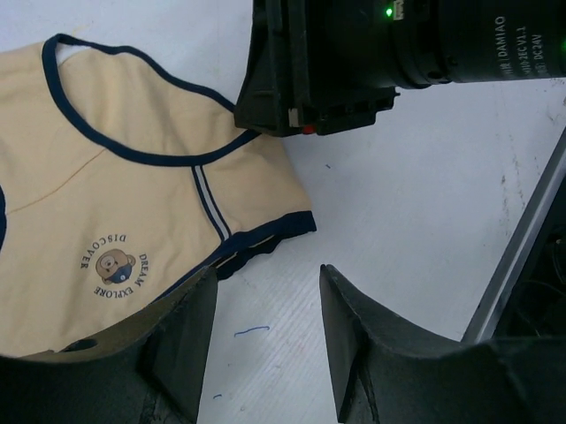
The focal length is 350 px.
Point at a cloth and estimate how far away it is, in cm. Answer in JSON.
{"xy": [134, 185], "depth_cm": 23.6}
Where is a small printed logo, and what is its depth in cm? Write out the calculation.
Location: (122, 271)
Edges: (101, 238), (131, 294)
Span in pixels = sqrt((131 - 101)^2 + (294 - 238)^2) = 64 px
True span: about 4.2 cm
Distance from the camera = focal length * true span / span in pixels = 350 * 4.2 / 64 = 23.0 cm
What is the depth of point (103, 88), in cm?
24.8
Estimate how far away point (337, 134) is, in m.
0.28
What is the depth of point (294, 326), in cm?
23.7
